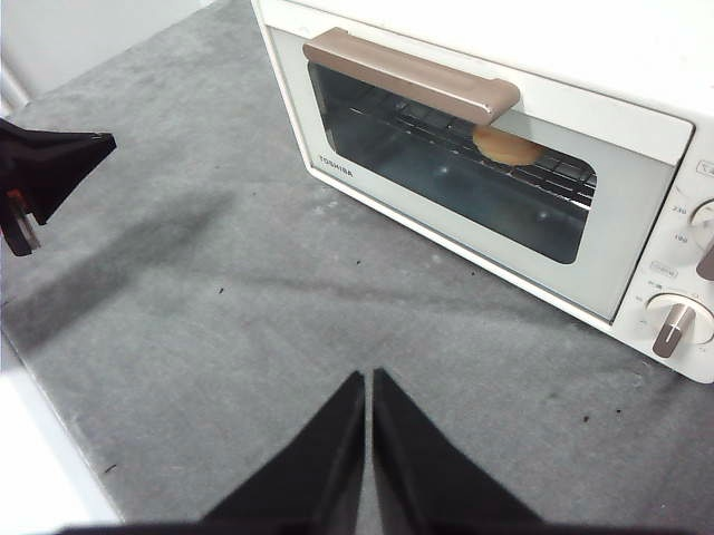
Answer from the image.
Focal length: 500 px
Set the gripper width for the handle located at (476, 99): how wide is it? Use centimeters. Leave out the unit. 2.3
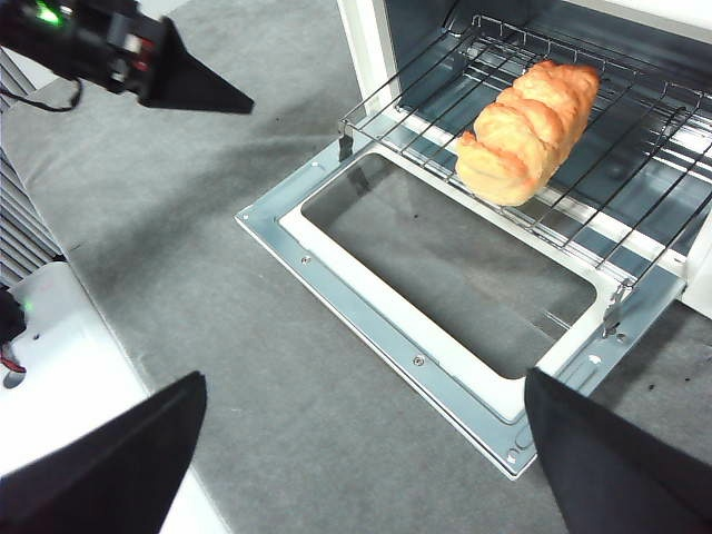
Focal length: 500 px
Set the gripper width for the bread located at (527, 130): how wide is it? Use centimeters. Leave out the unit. 5.7
